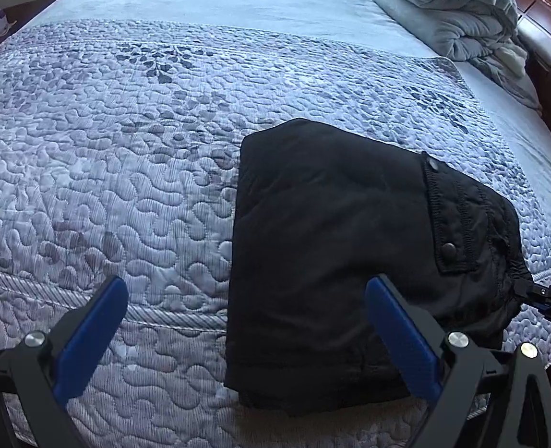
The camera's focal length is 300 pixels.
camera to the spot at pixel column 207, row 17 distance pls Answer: 60.3 centimeters
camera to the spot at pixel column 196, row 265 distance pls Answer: 26.8 centimeters
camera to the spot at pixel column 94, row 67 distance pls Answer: 38.9 centimeters
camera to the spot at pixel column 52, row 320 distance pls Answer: 20.2 centimeters
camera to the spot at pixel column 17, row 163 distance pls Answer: 26.0 centimeters
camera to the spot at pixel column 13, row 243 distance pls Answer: 21.6 centimeters
